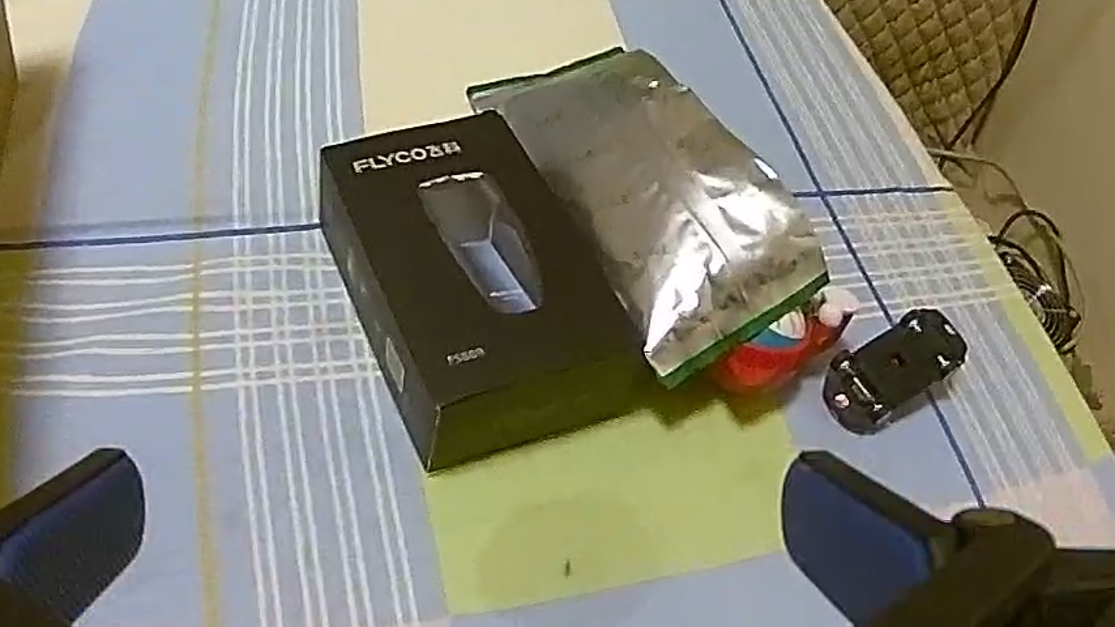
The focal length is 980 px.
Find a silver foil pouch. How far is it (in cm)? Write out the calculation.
Pixel: (656, 207)
Edge pixels: (587, 233), (733, 134)
Size in pixels = √((733 − 587)² + (233 − 134)²) = 176 px
True size ≈ 7.0 cm
Distance from the camera = focal length × true size ÷ size in pixels = 980 × 7.0 ÷ 176 = 39.0 cm
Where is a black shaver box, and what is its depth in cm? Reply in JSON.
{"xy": [466, 285], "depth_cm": 33.9}
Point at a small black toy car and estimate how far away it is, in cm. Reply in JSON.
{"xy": [897, 370], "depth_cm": 36.9}
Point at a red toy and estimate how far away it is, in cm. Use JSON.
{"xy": [780, 357], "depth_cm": 34.6}
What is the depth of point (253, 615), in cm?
28.9
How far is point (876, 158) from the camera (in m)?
0.490
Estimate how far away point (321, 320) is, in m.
0.374
